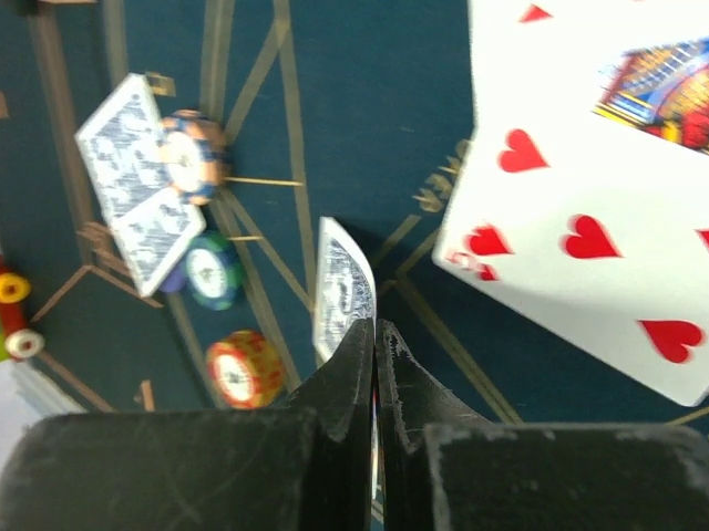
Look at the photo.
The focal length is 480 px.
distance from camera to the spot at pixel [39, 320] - 50.1 cm
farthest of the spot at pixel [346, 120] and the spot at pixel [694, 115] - the spot at pixel [346, 120]
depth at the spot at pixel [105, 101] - 28.2 cm
